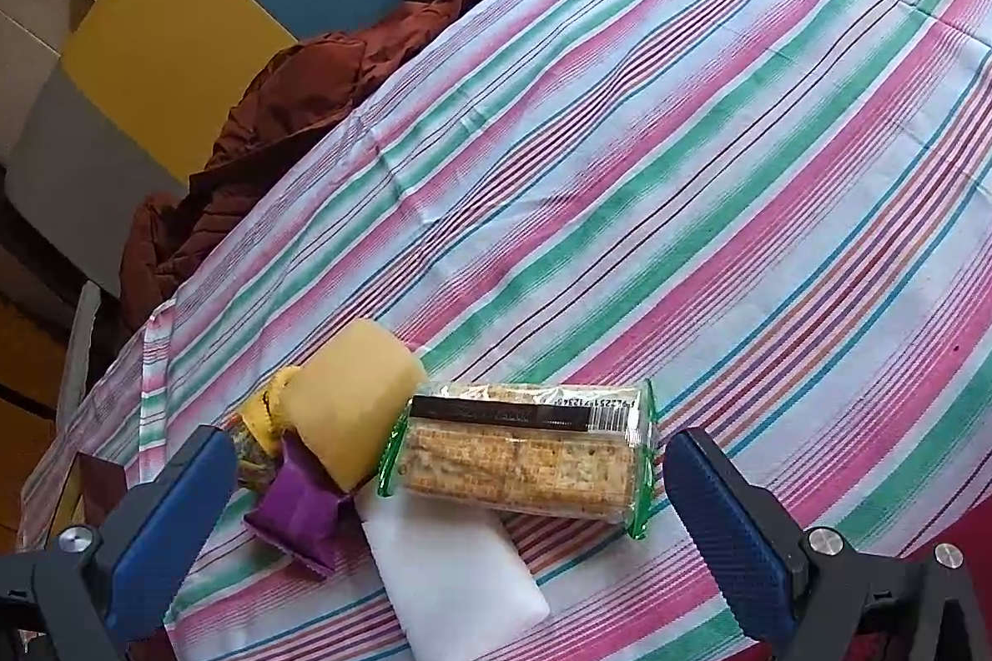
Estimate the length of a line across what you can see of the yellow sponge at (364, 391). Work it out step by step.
True size ≈ 6.6 cm
Edge pixels: (307, 447), (407, 350)
Apparent size = √((407 - 307)² + (447 - 350)²) = 139 px
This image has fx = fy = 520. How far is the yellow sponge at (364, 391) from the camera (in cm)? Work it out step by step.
Depth = focal length × true size / apparent size = 520 × 6.6 / 139 = 24.7 cm
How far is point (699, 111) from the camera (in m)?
0.239
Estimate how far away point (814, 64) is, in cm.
20.4
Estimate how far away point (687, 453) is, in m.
0.099
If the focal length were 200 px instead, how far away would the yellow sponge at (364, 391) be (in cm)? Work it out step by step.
Depth = focal length × true size / apparent size = 200 × 6.6 / 139 = 9.5 cm
